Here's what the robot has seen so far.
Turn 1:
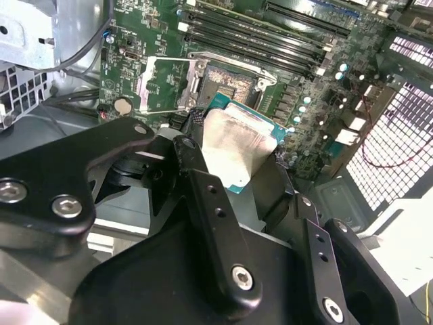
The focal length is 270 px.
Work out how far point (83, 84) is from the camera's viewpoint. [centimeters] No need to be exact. 33 cm, roughly.
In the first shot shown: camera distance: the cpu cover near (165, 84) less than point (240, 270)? No
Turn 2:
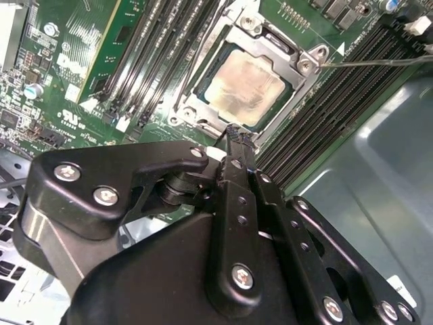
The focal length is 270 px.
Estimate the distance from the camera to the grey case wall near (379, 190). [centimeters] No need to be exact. 16 cm or so.
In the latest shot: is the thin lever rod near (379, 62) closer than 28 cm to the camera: Yes
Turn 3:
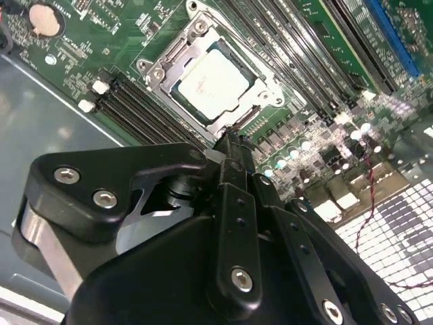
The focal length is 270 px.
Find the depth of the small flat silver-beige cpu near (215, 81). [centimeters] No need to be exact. About 20 cm from the camera.
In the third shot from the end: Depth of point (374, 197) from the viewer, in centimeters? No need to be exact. I'd estimate 27 cm.
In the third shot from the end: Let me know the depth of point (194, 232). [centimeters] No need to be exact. Estimated at 8 cm.
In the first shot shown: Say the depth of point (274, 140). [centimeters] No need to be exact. Maybe 14 cm.
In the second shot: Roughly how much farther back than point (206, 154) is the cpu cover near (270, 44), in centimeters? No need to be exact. 4 cm.
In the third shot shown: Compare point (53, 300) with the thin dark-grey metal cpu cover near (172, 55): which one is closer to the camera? Closer: point (53, 300)
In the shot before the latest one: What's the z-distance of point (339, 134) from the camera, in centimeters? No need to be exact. Roughly 20 cm from the viewpoint.
